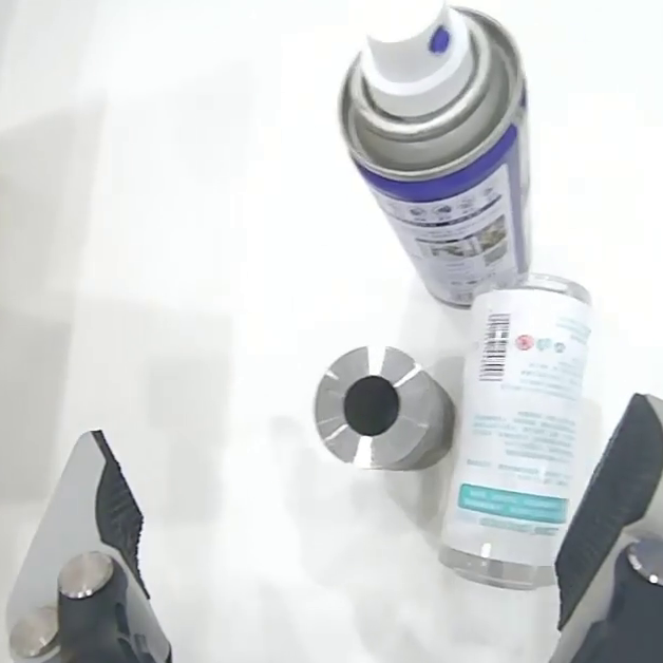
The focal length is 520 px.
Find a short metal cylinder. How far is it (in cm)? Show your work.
Position in the image: (382, 413)
Endpoints: (384, 346), (384, 469)
Size in pixels = 469 - 346 = 123 px
Actual size ≈ 3.8 cm
Distance from the camera = focal length * actual size / size in pixels = 520 * 3.8 / 123 = 16.1 cm
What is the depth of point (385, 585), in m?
0.198
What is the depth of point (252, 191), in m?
0.246
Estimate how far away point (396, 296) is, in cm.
21.6
